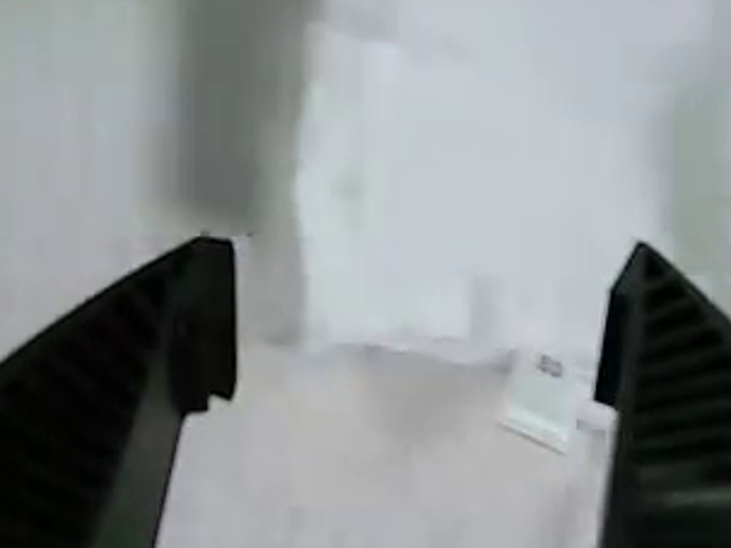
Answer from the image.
The white shirt near 674,25 is fixed in place; which horizontal direction should the small label be shifted to reach it?
Answer: Right.
The small label remains still. In the picture, must the white shirt near 674,25 travel down or up to get to it?
Answer: Down.
Is the small label narrow enough to grasp if the fingers open to 0.03 meters?
Answer: Yes.
